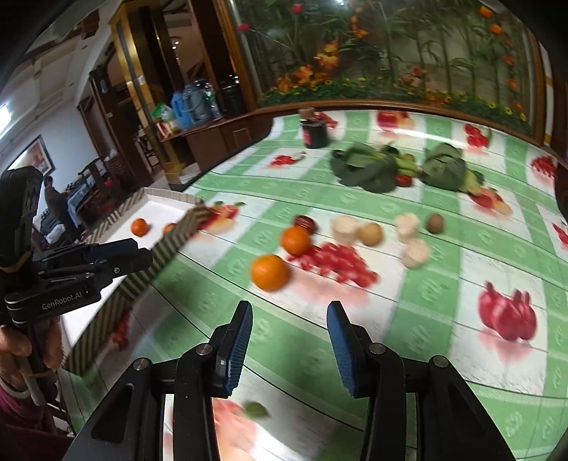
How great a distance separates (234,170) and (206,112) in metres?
1.301

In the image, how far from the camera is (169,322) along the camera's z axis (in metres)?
0.201

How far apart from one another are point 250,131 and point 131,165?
2774mm

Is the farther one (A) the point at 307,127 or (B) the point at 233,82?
(B) the point at 233,82

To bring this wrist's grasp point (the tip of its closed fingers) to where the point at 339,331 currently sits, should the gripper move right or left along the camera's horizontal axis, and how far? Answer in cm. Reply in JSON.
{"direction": "right", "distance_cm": 2.5}

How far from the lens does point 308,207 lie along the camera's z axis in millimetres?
285

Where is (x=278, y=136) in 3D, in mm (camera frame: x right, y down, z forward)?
(-20, -325, 555)

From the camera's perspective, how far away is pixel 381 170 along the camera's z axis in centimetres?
27.8

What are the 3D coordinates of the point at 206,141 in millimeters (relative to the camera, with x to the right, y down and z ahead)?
(-578, -814, 1382)

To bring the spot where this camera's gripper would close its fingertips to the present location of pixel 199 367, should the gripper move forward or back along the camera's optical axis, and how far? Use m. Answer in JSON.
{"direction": "back", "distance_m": 0.064}

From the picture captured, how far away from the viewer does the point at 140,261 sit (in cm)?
15.6

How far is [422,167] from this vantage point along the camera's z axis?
268mm

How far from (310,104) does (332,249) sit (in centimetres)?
114.5

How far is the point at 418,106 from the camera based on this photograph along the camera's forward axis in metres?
0.752

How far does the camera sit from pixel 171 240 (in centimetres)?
27.0

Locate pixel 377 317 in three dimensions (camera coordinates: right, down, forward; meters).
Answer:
(0.076, 0.053, 0.163)

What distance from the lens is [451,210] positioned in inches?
8.81

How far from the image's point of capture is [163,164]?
199.5 cm

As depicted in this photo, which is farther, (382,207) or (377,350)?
(382,207)

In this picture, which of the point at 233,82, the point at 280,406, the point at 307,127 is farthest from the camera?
the point at 233,82

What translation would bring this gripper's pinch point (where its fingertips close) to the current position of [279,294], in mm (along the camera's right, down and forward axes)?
(-6, 3, 72)

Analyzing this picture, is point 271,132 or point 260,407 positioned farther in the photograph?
point 271,132

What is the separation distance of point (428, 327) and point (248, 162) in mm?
453

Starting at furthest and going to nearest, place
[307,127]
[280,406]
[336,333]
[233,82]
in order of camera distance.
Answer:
[233,82] → [307,127] → [280,406] → [336,333]

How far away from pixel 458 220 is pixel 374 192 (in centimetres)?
12.4

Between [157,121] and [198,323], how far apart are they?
2087 mm

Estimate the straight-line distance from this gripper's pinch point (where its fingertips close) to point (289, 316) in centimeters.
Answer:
5.7
